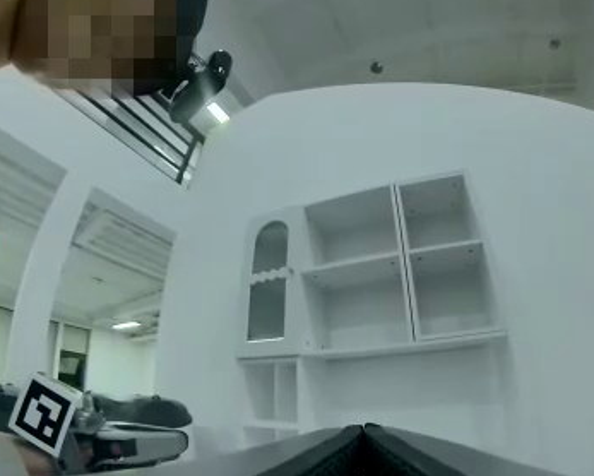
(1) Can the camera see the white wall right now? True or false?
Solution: True.
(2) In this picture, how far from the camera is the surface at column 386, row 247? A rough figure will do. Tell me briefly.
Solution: Maybe 4 feet.
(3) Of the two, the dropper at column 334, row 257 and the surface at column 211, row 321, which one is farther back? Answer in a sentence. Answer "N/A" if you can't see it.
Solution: N/A
